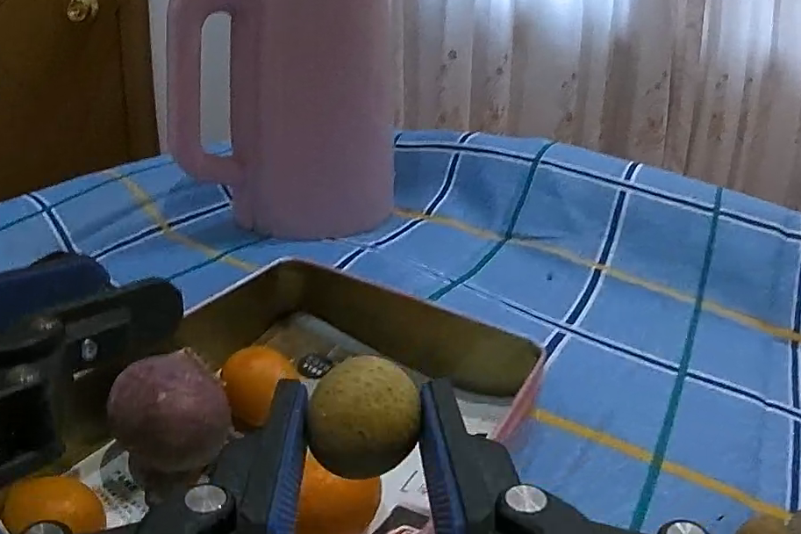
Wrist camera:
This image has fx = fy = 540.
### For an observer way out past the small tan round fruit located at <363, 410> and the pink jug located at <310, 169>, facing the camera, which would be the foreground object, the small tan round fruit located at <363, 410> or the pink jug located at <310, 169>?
the pink jug

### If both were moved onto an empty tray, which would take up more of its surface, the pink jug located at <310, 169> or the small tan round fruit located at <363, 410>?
the pink jug

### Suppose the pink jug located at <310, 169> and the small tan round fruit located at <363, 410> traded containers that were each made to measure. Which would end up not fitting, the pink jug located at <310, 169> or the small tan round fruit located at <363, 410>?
the pink jug

